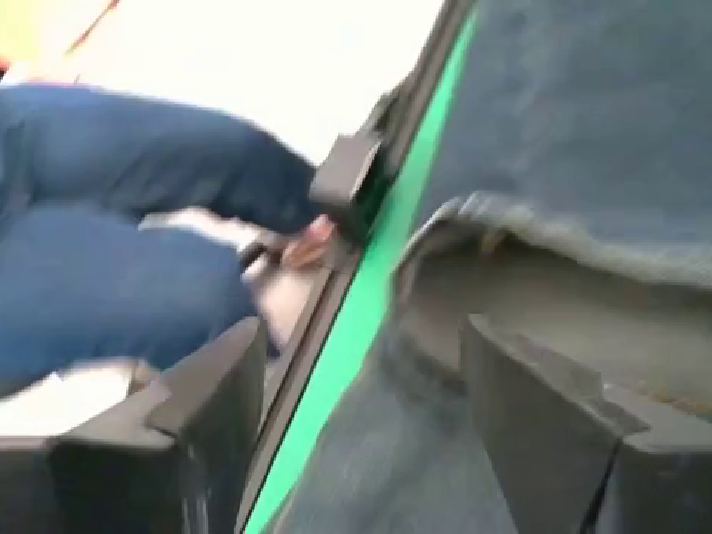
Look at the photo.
what depth is point <301, 392> at
267 millimeters
Point <598, 476> is how far from the camera?
66 millimeters
Tell me how far into the scene point <276, 181> sits, measured from the camera.
797 millimeters
How far away from the viewer does point <358, 198> sit?
261 millimeters
For this image, determine the depth of point <18, 209>.
556 millimeters
Tell me how far into the scene point <192, 361> sits, measured from the camera.
78 millimeters
What's the camera depth reading for point <270, 398>?
269 millimeters
